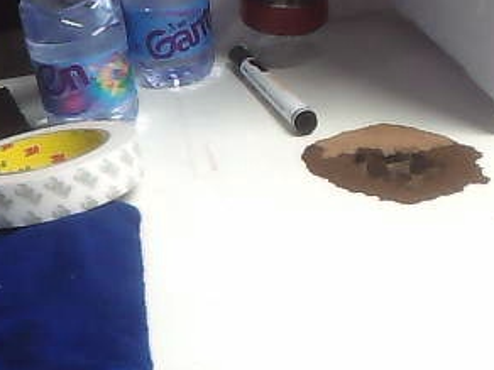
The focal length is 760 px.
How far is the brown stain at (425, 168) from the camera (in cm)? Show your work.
Real size ≈ 10.9 cm
Endpoints: (310, 145), (488, 181)
Size in the image = √((488 - 310)² + (181 - 145)²) = 182 px
Depth = focal length · real size / size in the image = 760 · 10.9 / 182 = 45.5 cm
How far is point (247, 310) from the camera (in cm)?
36.1
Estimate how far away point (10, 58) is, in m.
2.655
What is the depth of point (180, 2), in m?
0.558
